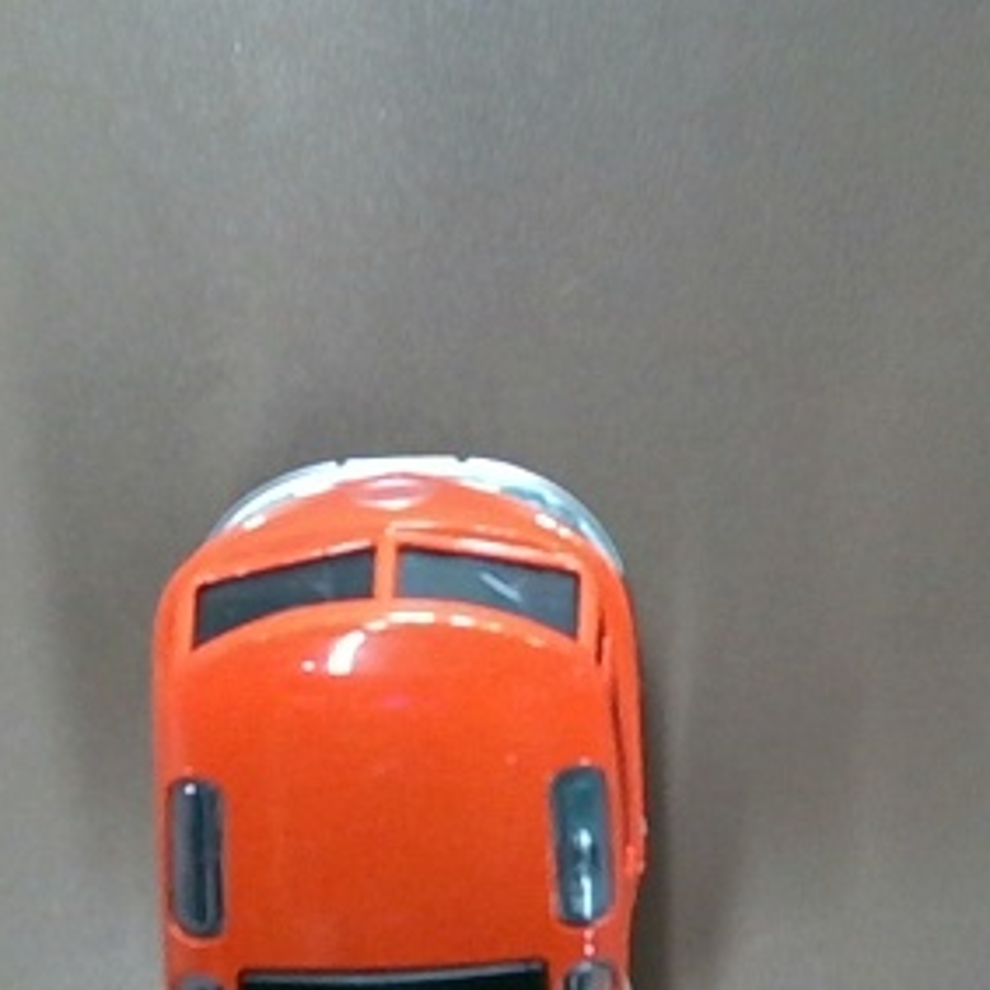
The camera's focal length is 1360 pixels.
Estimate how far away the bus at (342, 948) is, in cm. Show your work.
Real size ≈ 4.2 cm
Opposite edges: (166, 948), (627, 948)
Apparent size = 627 − 166 = 461 px
Distance = focal length × real size ÷ apparent size = 1360 × 4.2 ÷ 461 = 12.4 cm
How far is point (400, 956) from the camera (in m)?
0.120
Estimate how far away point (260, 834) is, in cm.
11.9
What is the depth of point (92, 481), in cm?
16.5
